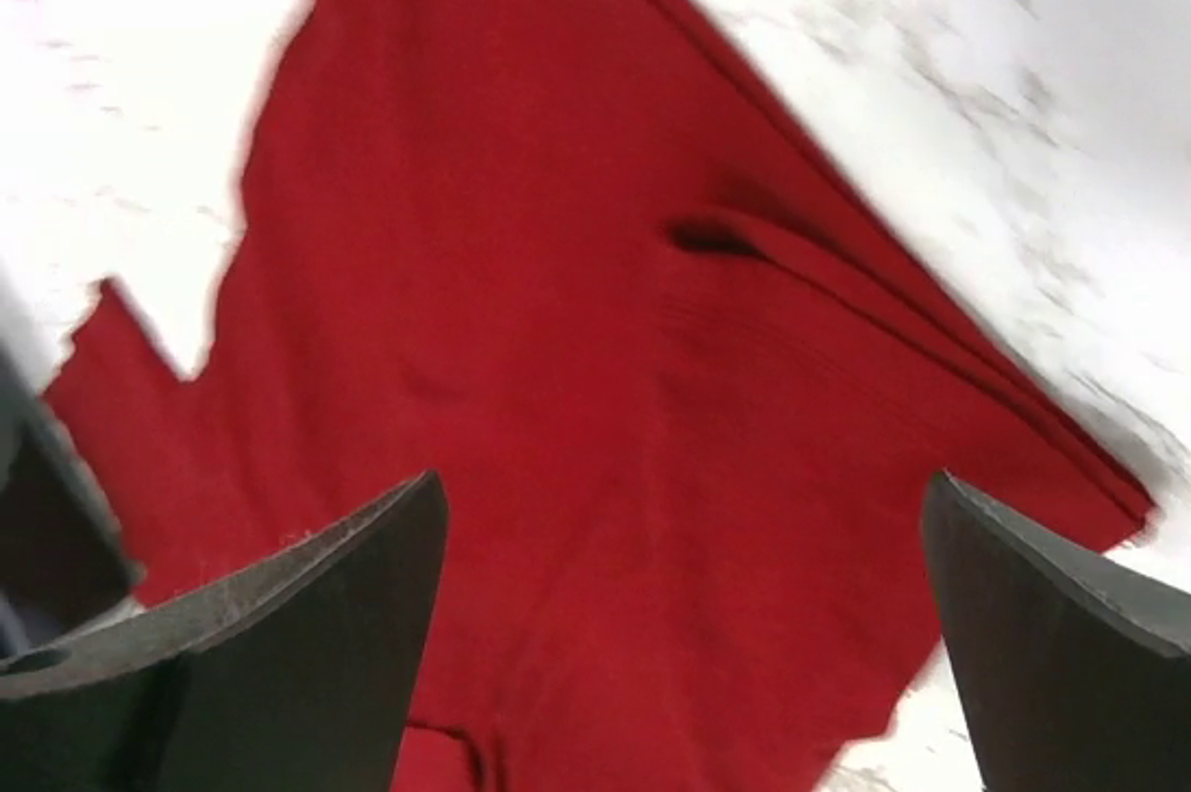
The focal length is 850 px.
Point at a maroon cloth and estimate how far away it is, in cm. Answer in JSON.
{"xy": [549, 266], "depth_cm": 30.1}
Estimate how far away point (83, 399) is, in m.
0.558
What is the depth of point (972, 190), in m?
0.218
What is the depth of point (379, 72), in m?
0.318
